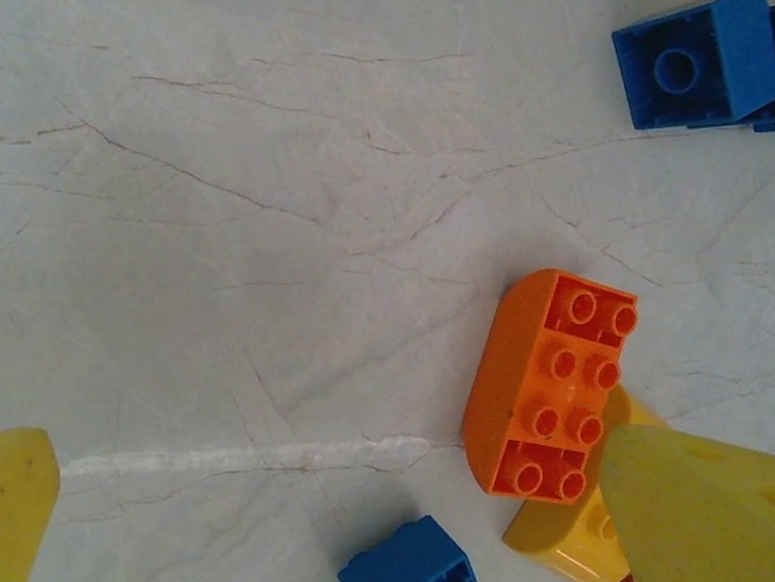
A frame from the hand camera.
Query: If someone blew on the orange brick at pixel <533, 424> from the side facing the middle of the photo, which way would it drift in the image, left or right?
Result: right
Query: Of left or right, which half of the picture contains the orange brick at pixel <533, 424>?
Result: right
Query: Pulling a blind down over this picture from the top, which disappears first: the blue brick at pixel <699, 68> or the orange brick at pixel <533, 424>?
Result: the blue brick
